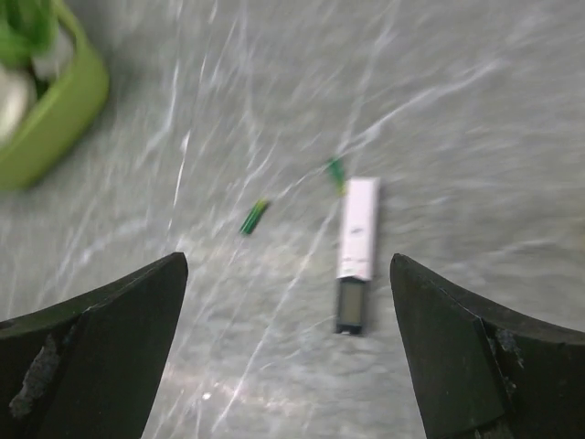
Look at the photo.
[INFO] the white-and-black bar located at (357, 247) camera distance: 34 centimetres
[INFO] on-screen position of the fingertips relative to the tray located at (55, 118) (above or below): below
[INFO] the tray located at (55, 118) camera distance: 44 centimetres
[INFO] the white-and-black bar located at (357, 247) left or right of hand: right
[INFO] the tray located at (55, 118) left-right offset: 30 centimetres left
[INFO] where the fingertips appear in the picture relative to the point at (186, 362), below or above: above
